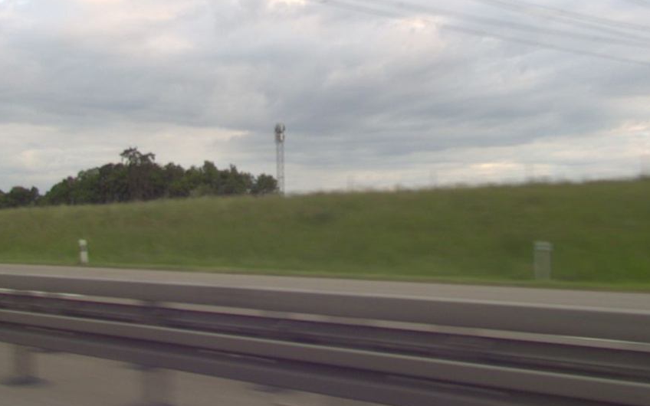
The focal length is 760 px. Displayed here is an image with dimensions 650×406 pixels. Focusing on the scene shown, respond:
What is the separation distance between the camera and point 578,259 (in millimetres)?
23242

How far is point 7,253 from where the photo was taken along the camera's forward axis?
40.9 meters

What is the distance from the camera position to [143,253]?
1332 inches

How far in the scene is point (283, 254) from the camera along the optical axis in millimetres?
29872

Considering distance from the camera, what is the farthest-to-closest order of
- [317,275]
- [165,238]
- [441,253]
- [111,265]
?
[165,238]
[111,265]
[441,253]
[317,275]

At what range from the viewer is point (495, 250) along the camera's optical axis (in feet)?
83.5

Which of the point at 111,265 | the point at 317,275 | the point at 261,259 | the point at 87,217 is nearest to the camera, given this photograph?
the point at 317,275

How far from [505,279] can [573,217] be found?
529cm

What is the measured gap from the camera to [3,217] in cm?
5306

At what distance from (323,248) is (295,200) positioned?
1065 centimetres

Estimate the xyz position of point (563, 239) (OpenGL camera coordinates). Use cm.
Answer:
(751, -114, -2487)

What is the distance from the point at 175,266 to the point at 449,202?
38.0 feet

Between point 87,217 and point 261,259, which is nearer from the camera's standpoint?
point 261,259

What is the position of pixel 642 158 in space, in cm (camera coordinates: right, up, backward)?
(1341, 181, -3362)

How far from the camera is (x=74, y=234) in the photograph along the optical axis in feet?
139

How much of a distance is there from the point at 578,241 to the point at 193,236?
56.2ft

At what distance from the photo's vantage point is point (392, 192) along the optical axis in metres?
39.5

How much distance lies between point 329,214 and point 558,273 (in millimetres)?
12877

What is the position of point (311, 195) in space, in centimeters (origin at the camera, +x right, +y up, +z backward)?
(-76, 37, -4147)

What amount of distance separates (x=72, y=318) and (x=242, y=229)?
24.9 m

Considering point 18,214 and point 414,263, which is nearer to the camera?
point 414,263

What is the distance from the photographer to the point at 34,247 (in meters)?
40.5

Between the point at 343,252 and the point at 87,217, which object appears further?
the point at 87,217
